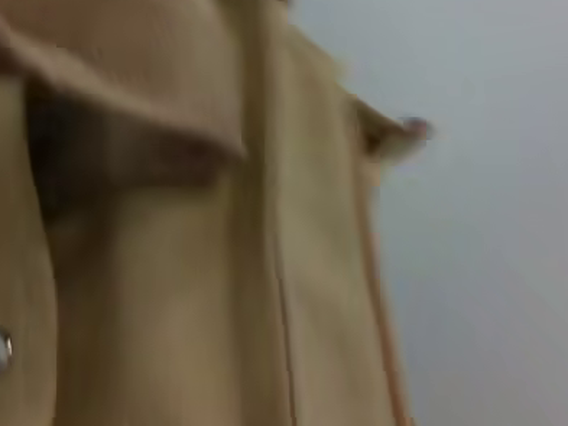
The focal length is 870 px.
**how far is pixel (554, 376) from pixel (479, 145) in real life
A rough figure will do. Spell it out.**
Six inches.

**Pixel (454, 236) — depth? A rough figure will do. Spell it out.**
Twenty-three inches.

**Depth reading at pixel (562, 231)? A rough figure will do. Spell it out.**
Twenty-two inches.

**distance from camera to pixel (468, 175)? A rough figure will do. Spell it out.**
Twenty-three inches.

